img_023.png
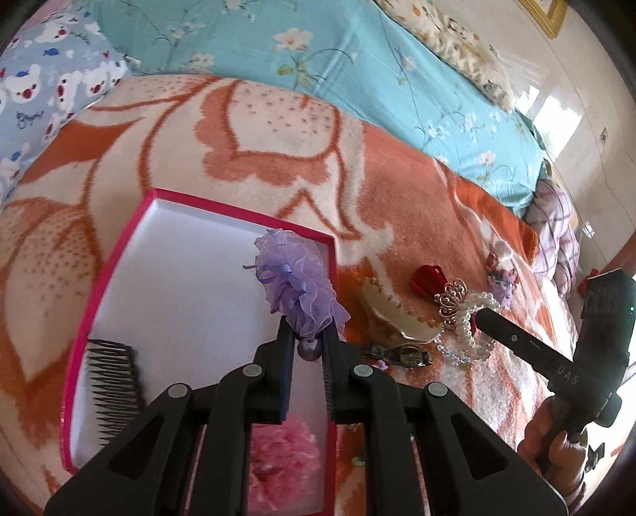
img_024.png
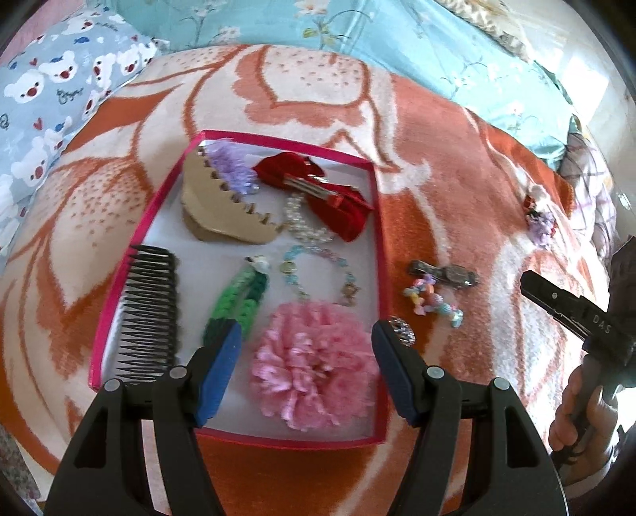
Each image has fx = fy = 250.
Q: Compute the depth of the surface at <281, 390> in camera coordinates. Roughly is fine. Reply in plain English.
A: Measured from the camera, the surface at <281, 390> is 13 centimeters away.
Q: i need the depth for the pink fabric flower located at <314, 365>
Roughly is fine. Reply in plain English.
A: The pink fabric flower located at <314, 365> has a depth from the camera of 14 centimeters.
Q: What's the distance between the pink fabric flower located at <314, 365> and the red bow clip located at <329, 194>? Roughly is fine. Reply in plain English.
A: Measured in 3D, the distance from the pink fabric flower located at <314, 365> to the red bow clip located at <329, 194> is 15 centimeters.
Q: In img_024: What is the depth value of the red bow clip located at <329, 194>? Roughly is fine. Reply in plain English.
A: From the lens, the red bow clip located at <329, 194> is about 22 centimeters away.
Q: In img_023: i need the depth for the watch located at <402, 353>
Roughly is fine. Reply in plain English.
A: The watch located at <402, 353> is at a depth of 25 centimeters.
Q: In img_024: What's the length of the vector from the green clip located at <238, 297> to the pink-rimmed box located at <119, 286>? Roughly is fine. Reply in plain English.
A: From the green clip located at <238, 297> to the pink-rimmed box located at <119, 286> it is 10 centimeters.
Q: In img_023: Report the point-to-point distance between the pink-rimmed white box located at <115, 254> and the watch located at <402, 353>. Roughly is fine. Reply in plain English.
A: The actual distance between the pink-rimmed white box located at <115, 254> and the watch located at <402, 353> is close to 31 centimeters.
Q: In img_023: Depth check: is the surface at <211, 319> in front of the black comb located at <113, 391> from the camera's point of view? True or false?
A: false
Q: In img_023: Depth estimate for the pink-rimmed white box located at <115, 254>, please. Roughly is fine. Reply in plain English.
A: From where the picture was taken, the pink-rimmed white box located at <115, 254> is about 17 centimeters away.
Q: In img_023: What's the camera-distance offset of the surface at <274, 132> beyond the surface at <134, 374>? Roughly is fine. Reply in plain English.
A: The surface at <274, 132> is more remote from the camera than the surface at <134, 374> by 23 centimeters.
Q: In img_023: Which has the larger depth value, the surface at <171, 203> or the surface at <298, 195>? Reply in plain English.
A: For the surface at <171, 203> versus the surface at <298, 195>, the deeper object is the surface at <298, 195>.
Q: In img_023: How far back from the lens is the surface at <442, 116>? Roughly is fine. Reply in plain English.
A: Looking through the camera, the surface at <442, 116> is about 43 centimeters away.
